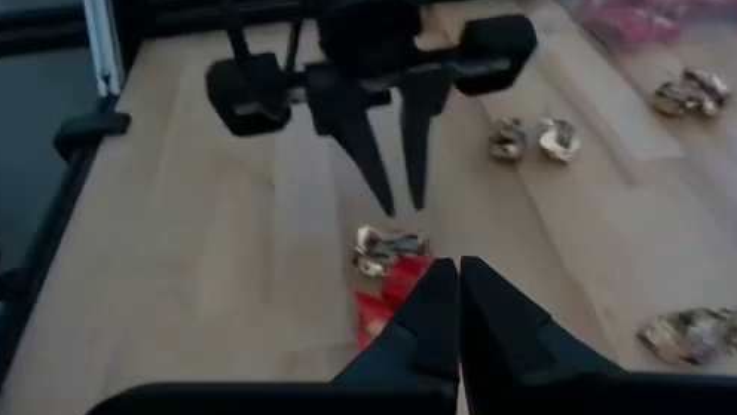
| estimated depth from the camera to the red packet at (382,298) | 29 cm |
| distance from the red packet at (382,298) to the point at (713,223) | 23 cm |
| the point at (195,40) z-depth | 54 cm |
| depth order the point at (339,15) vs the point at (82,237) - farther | the point at (82,237) |
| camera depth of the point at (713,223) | 31 cm |
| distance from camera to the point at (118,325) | 30 cm |
